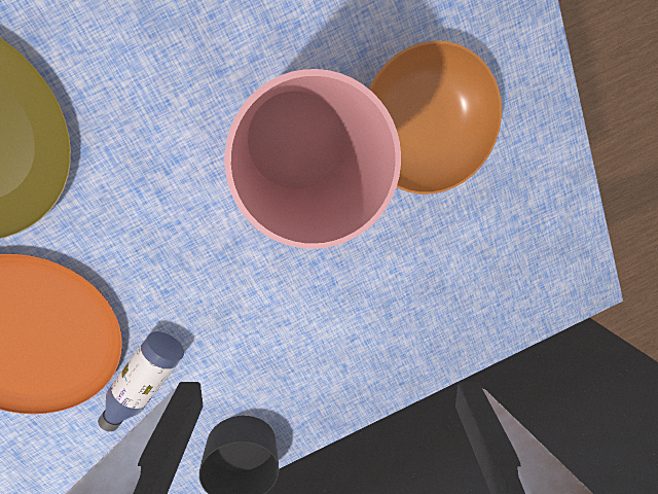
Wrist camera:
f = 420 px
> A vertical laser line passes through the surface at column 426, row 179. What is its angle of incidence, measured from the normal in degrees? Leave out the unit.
49
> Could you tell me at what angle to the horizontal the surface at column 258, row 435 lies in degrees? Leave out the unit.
87
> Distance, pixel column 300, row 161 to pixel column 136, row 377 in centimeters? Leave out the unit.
35.4
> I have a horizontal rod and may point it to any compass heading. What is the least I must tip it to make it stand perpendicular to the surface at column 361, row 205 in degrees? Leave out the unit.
0
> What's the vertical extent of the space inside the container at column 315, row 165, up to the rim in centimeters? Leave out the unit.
21.4
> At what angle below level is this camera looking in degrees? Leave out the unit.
69
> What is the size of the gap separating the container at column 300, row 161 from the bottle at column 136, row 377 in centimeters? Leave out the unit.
25.6
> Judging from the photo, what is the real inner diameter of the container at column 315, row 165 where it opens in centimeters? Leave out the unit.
12.8
